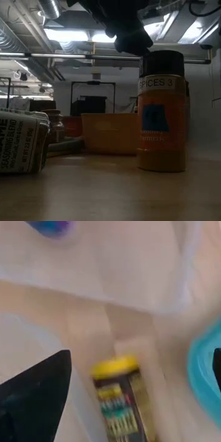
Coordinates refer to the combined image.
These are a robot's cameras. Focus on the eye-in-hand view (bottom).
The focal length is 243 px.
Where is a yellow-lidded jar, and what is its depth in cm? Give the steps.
Location: (118, 402)
Endpoints: (102, 414), (149, 402)
Size in pixels = sqrt((149 - 102)**2 + (414 - 402)**2) = 49 px
Actual size ~ 4.5 cm
Distance from the camera = focal length * actual size / size in pixels = 243 * 4.5 / 49 = 22.3 cm
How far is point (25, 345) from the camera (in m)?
0.285
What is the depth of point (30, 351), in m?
0.283
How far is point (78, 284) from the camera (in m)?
0.278
